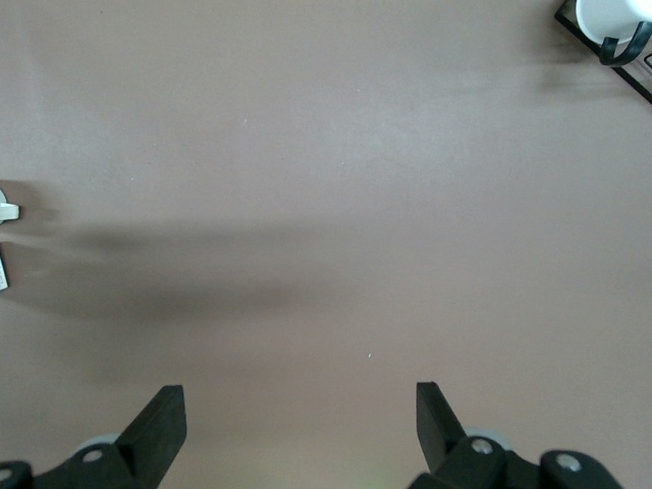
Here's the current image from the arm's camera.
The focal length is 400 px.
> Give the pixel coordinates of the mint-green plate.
I don't see a mint-green plate.
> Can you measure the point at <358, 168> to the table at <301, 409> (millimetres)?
391 mm
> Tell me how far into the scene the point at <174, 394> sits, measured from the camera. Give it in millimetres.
152 mm
